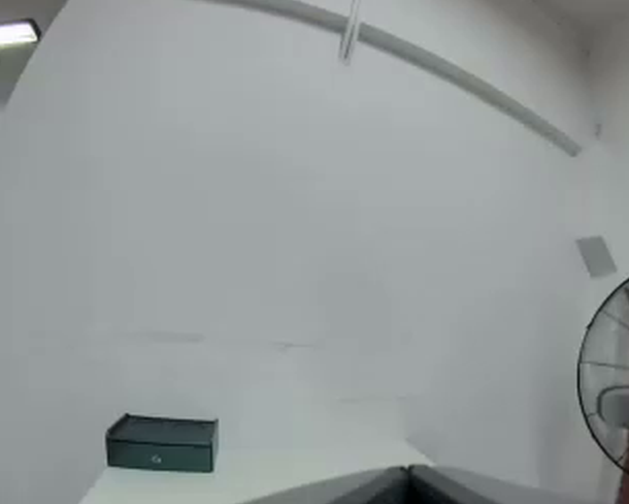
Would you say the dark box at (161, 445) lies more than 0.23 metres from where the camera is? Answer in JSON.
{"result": true}
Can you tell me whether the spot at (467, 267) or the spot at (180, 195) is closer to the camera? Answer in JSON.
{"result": "spot at (180, 195)"}
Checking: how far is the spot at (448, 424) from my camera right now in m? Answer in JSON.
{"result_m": 0.84}
